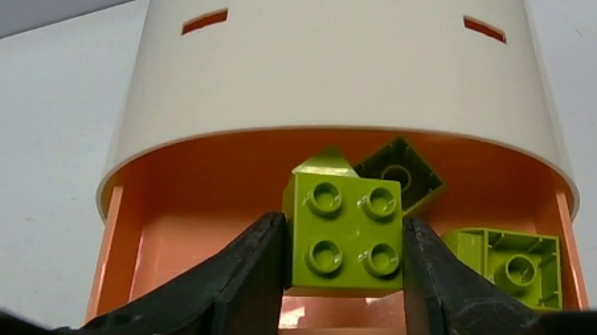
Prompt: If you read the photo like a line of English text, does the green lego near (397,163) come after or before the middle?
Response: After.

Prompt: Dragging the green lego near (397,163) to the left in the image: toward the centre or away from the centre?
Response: Toward the centre.

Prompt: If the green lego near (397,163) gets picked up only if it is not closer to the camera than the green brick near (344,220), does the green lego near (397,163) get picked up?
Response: Yes.

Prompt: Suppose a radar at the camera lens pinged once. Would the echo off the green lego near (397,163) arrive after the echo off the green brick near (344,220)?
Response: Yes.

